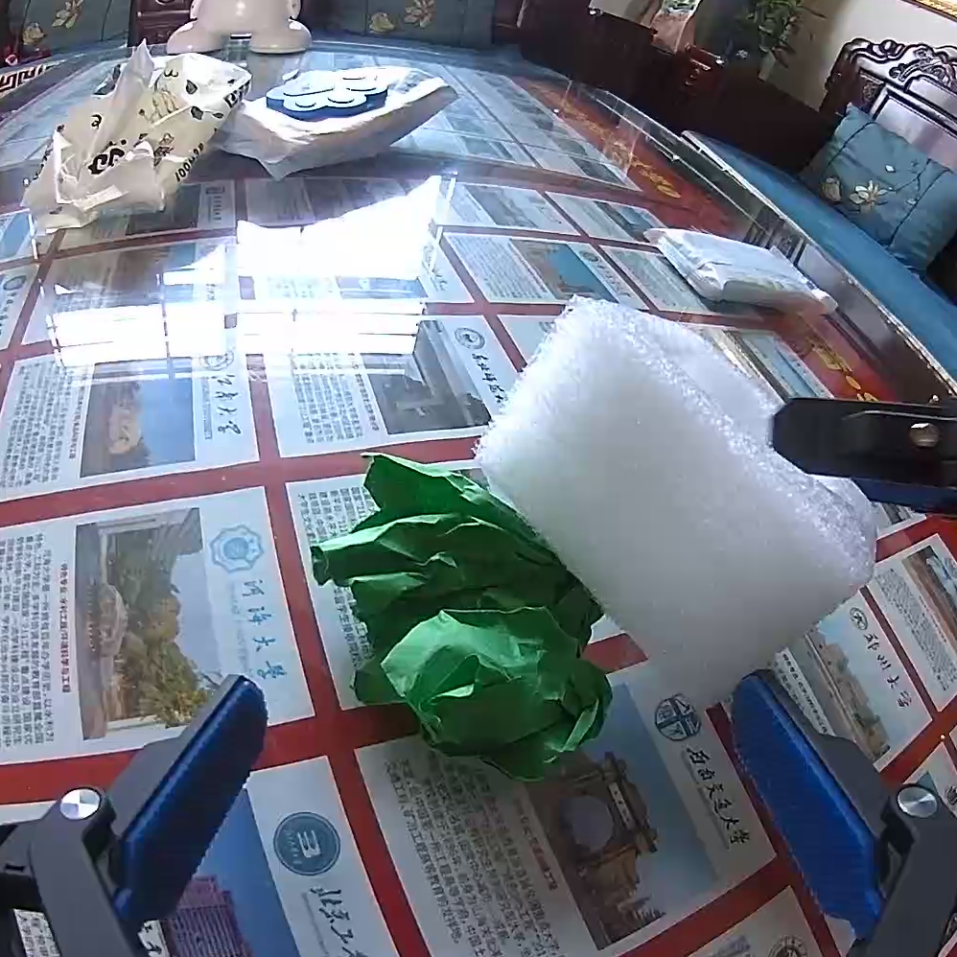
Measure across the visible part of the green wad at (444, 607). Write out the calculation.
Real size ~ 7.4 cm
Edges: (335, 537), (605, 712)
Size in pixels = sqrt((605 - 335)**2 + (712 - 537)**2) = 322 px
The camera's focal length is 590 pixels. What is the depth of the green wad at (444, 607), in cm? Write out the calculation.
Depth = focal length * real size / size in pixels = 590 * 7.4 / 322 = 13.6 cm
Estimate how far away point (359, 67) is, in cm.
57.5
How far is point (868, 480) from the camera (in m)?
0.12
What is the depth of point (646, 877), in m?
0.13
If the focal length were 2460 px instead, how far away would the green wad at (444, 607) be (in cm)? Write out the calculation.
Depth = focal length * real size / size in pixels = 2460 * 7.4 / 322 = 56.5 cm
